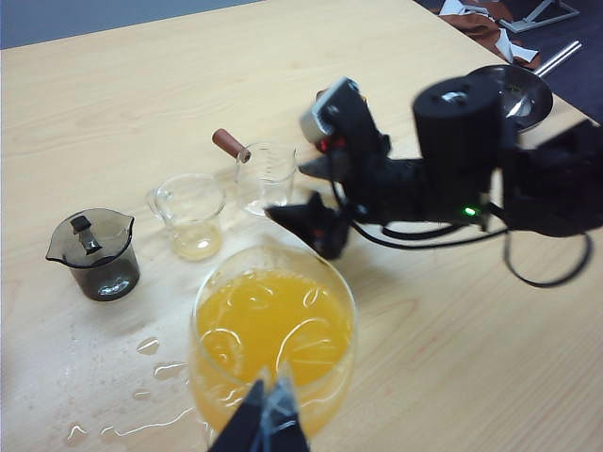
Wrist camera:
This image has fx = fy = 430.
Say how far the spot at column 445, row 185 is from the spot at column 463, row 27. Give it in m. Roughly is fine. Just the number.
2.65
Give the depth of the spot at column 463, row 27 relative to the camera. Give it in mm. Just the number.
2561
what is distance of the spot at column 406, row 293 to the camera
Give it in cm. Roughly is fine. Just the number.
42
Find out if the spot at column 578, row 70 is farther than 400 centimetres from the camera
No.
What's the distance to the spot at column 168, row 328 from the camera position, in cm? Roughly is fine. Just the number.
37
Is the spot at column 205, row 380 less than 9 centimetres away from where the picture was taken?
No.
